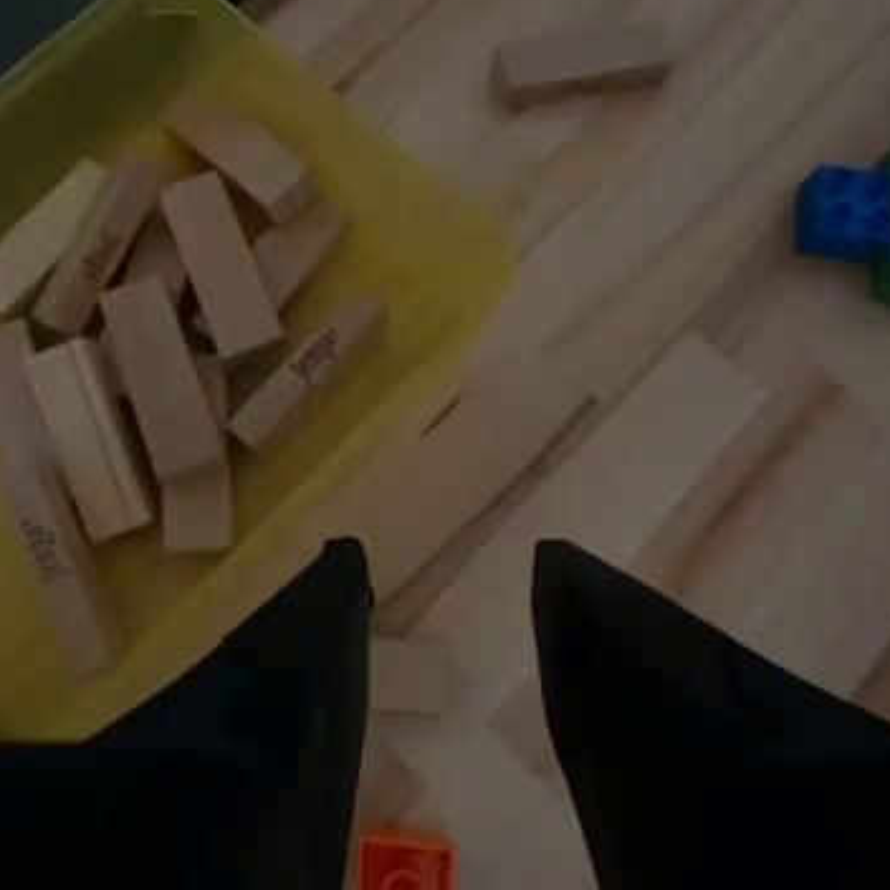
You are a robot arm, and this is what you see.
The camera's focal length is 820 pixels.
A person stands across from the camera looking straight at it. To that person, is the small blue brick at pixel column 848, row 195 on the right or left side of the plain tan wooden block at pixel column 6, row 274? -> left
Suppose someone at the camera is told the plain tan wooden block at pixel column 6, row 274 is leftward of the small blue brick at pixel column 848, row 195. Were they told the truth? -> yes
